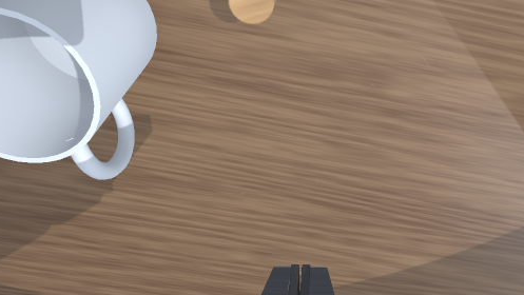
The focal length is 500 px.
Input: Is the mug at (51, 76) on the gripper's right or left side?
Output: left
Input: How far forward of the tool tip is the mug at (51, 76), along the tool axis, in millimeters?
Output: 194 millimeters
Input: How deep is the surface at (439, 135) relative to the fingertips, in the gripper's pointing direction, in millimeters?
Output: 211 millimeters
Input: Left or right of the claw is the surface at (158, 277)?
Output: left
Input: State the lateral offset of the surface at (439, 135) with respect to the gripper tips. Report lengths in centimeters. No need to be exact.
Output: right by 9 centimeters
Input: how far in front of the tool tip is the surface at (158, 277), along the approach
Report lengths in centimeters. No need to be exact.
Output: 21 centimeters
